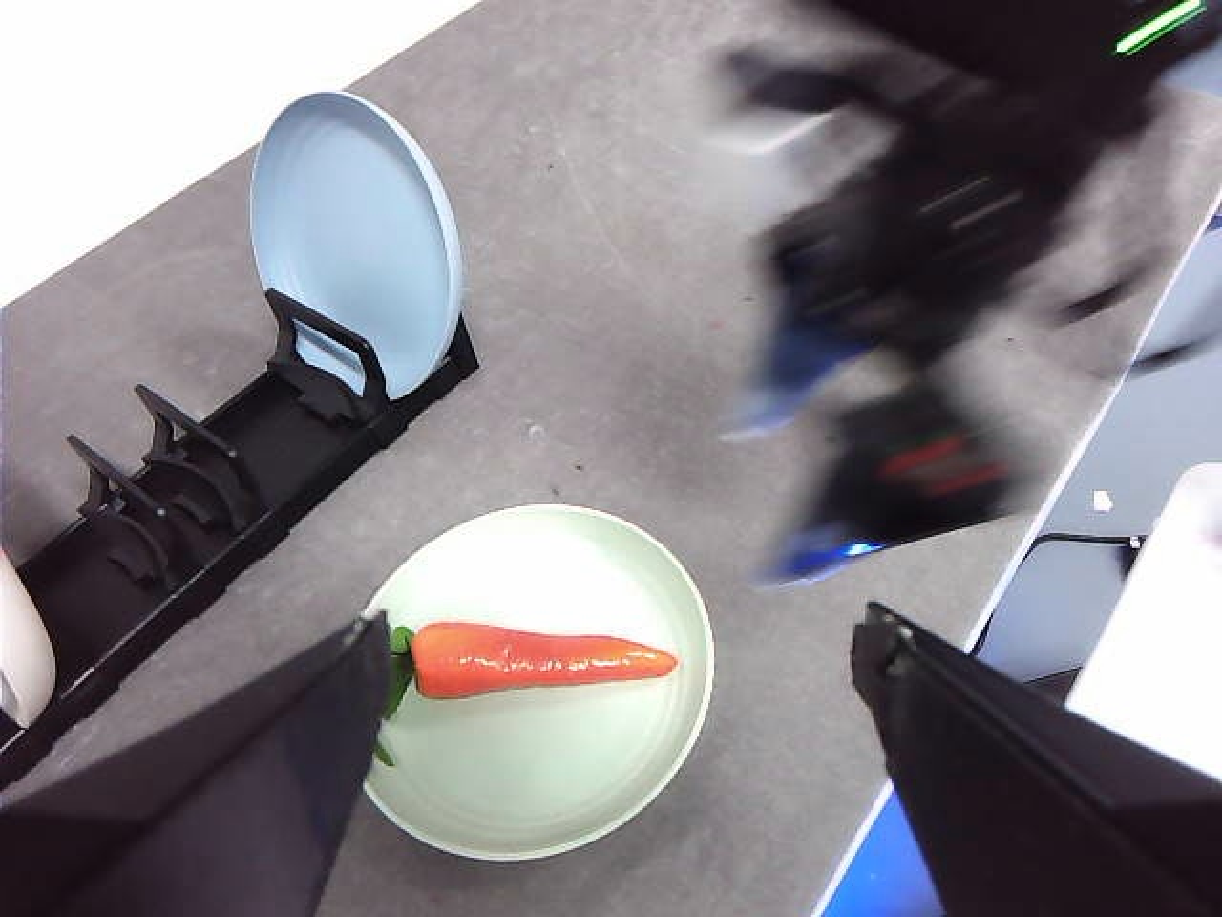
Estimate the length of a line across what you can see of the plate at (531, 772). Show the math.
Real span ≈ 19.7 cm
Edge pixels: (536, 856), (544, 506)
Span in the image = √((544 − 536)² + (856 − 506)²) = 350 px
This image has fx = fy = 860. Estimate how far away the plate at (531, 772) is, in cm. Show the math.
Distance = focal length × real span / span in the image = 860 × 19.7 / 350 = 48.4 cm
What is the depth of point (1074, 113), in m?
0.255
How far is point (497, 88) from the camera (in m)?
0.870
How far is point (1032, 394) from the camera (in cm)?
56.7
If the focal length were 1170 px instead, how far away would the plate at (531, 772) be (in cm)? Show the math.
Distance = focal length × real span / span in the image = 1170 × 19.7 / 350 = 65.9 cm
